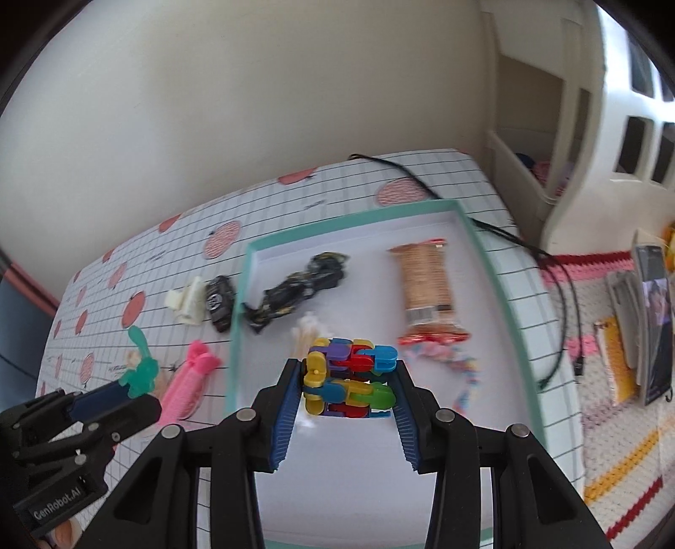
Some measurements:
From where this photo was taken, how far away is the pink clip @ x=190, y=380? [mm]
Roughly 212 mm.
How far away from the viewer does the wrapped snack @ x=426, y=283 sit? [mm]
Roughly 201 mm.
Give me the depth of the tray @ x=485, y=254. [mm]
Roughly 200 mm.
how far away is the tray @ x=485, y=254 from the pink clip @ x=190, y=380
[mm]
Roughly 298 mm.
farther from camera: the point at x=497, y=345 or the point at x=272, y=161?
The point at x=272, y=161.
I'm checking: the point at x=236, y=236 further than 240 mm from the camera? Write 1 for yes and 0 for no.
1
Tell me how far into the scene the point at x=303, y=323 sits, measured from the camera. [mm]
Roughly 206 mm.
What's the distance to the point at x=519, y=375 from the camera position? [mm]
Roughly 156 mm.
